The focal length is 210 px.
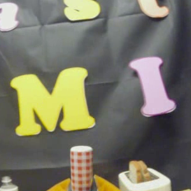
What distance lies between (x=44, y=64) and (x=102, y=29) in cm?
35.7

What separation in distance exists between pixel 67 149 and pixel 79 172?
745mm

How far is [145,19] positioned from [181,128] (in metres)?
0.67

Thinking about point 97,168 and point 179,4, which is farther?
point 179,4

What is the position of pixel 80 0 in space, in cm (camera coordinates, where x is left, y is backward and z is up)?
(7.6, -103.3, 61.2)

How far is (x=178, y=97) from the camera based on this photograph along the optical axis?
3.005 ft

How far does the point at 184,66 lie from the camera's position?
0.95m

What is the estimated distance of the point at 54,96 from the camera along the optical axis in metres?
0.89

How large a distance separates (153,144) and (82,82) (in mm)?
447

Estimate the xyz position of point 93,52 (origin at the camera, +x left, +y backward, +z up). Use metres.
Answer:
(0.009, -0.960, 0.238)

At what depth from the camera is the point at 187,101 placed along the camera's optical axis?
91.3 cm

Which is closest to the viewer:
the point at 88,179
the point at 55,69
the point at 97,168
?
the point at 88,179

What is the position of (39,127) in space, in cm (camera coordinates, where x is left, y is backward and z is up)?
(23.9, -85.3, -15.6)

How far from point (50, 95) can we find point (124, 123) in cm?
35.0

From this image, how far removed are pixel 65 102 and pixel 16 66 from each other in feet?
1.02

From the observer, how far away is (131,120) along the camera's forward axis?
34.46 inches

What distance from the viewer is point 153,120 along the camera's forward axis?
2.904 feet

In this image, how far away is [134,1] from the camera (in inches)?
41.25

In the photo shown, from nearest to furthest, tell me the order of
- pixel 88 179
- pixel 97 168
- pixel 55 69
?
1. pixel 88 179
2. pixel 97 168
3. pixel 55 69

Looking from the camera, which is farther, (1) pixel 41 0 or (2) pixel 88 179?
(1) pixel 41 0

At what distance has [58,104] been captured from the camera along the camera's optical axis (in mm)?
884

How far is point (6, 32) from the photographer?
37.75 inches

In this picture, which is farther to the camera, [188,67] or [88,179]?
[188,67]
